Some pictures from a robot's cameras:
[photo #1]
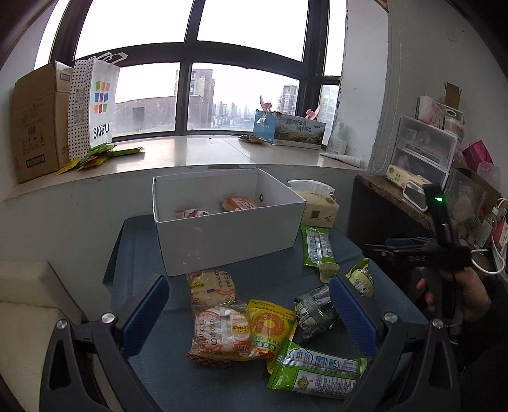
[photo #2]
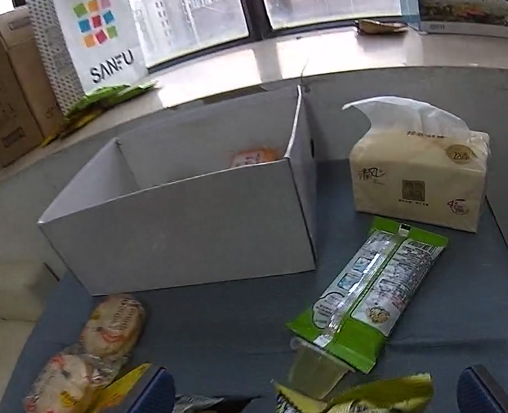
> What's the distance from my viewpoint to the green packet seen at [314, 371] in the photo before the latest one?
7.3 inches
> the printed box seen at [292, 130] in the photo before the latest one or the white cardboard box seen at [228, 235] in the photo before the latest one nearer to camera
the white cardboard box
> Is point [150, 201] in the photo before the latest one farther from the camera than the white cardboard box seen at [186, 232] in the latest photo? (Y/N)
Y
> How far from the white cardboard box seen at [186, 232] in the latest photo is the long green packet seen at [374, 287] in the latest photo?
6.7 inches
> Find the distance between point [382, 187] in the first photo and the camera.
24.4 inches
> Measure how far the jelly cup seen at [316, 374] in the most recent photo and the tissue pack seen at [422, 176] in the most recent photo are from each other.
7.9 inches
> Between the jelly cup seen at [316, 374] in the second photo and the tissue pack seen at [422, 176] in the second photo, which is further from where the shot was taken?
the tissue pack
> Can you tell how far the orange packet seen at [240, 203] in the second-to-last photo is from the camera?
18.9 inches
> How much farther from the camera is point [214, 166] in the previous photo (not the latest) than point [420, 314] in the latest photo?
10.4 inches
